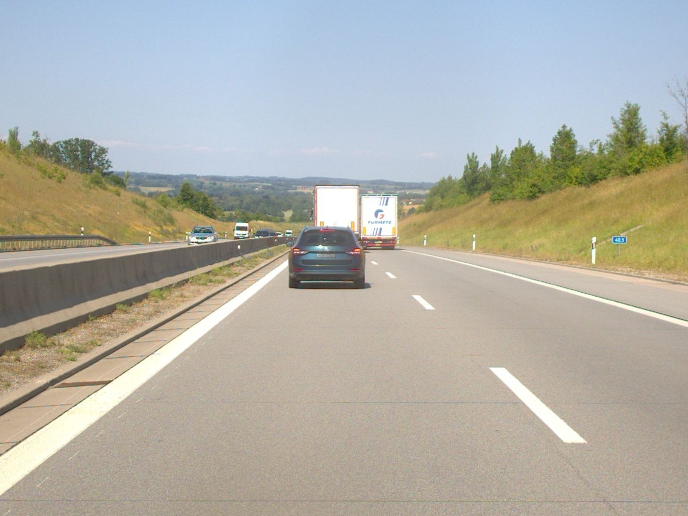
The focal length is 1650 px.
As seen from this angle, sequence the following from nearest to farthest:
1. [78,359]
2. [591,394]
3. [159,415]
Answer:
[159,415] → [591,394] → [78,359]

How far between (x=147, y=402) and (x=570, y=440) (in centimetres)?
400

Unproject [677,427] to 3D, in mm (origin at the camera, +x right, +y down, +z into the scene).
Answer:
(2518, 1272, 12466)

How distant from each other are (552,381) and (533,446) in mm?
4678

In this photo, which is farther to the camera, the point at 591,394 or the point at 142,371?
the point at 142,371

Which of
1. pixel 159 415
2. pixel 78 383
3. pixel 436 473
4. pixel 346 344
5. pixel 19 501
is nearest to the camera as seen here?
pixel 19 501

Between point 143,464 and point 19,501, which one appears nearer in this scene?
point 19,501

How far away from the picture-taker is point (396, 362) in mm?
17899

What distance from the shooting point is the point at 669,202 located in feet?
246

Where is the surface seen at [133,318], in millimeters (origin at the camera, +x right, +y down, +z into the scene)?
(-3178, 911, 25021)

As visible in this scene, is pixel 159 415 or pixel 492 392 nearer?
pixel 159 415

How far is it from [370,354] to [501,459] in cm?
866

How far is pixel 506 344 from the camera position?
67.6 feet

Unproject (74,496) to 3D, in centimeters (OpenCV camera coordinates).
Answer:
(-150, 131, 920)

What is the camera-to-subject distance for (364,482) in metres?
9.75

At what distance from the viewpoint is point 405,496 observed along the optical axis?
9193 mm

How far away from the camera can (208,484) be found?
376 inches

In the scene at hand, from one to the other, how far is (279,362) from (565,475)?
8.08 metres

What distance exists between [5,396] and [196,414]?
2.10 meters

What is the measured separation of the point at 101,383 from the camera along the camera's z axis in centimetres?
1611

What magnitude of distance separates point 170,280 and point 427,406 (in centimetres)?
2019

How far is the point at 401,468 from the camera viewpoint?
10.3 meters

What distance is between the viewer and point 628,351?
19.7 m
